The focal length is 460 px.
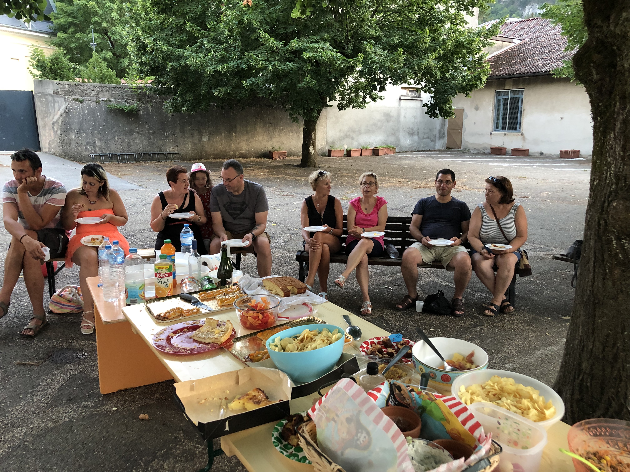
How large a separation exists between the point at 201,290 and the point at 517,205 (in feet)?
11.3

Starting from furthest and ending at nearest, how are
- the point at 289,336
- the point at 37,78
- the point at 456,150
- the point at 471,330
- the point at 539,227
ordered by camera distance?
1. the point at 456,150
2. the point at 37,78
3. the point at 539,227
4. the point at 471,330
5. the point at 289,336

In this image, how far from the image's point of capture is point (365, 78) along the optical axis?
14.4 meters

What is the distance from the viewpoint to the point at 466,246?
5.13m

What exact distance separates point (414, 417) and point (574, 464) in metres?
0.49

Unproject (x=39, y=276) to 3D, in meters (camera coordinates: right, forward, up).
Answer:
(-2.54, 4.23, -0.38)

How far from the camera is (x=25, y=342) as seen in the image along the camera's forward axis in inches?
157

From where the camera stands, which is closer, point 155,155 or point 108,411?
point 108,411

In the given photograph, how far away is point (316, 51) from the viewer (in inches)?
513

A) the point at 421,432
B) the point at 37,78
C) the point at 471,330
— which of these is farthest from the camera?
the point at 37,78

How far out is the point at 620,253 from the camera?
7.34ft

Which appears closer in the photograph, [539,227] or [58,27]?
[539,227]

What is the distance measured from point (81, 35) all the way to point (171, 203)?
27204 mm

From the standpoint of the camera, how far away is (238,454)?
1.59 meters

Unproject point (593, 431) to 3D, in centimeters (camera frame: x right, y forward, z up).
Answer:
(88, 144, -61)

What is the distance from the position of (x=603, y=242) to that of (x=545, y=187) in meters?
12.4

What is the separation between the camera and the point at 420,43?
14203 millimetres

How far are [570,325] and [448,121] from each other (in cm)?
2706

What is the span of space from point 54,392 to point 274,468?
2.51 m

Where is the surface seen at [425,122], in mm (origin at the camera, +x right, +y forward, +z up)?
(6480, 26891, 6654)

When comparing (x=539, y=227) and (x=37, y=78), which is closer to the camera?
(x=539, y=227)

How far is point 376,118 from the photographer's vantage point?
24.5 m

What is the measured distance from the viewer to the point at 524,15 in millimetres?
64562
